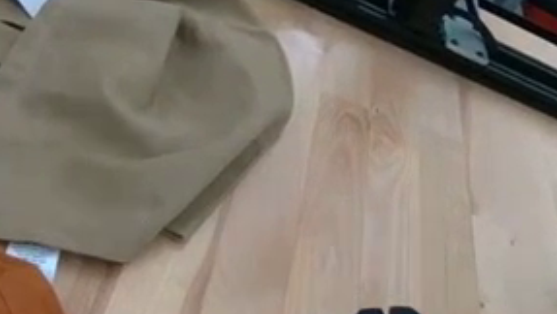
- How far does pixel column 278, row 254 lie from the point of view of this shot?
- 39.2 centimeters
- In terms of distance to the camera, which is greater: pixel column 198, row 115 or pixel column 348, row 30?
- pixel column 348, row 30
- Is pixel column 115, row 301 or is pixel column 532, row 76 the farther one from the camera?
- pixel column 532, row 76
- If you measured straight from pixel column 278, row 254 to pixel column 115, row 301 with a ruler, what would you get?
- 10.7 centimeters
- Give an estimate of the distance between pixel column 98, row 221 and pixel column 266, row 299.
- 10.4 centimeters
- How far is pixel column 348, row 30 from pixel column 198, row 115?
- 25.6 centimeters
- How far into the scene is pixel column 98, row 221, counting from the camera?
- 34.8 centimeters
